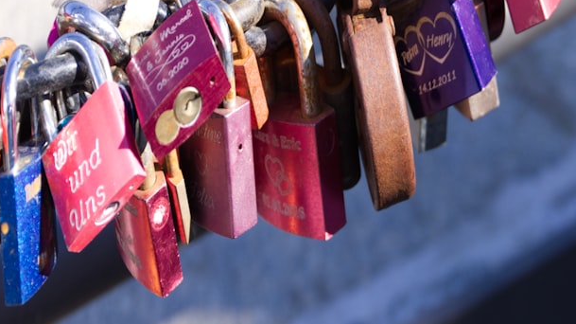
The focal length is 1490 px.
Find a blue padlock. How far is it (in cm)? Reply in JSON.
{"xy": [23, 196], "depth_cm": 37.6}
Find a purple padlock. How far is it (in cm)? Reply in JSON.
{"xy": [177, 80], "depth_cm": 37.2}
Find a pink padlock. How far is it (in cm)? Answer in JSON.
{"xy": [92, 152], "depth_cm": 37.2}
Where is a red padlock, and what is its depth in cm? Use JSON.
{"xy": [300, 143], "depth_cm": 42.8}
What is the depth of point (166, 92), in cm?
37.3
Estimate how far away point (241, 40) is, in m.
0.402
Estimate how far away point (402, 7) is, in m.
0.443
